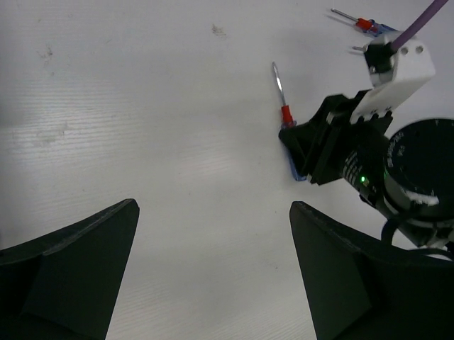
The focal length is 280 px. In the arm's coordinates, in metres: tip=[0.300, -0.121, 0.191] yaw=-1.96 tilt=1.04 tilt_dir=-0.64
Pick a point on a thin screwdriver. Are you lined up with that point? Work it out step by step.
Thin screwdriver: pixel (287, 120)
Where the gripper would land, going straight down: (158, 204)
Offset right in the image ≈ 0.163 m
Offset up in the image ≈ 0.111 m
Image right, in the arm's axes = (cos(yaw), sin(yaw)) = (cos(-1.96), sin(-1.96)) = (-0.379, -0.925)
Image up, in the arm's axes = (-sin(yaw), cos(yaw)) = (0.925, -0.379)
Move = offset right * image right + offset up * image up = 0.163 * (-0.379, -0.925) + 0.111 * (0.925, -0.379) = (0.041, -0.193) m
Goal = tip + move = (0.300, -0.121) + (0.041, -0.193) = (0.341, -0.314) m
Distance to move = sqrt(0.041^2 + (-0.193)^2) = 0.197 m
Lined up (within 0.02 m)? 0.197 >= 0.02, so no
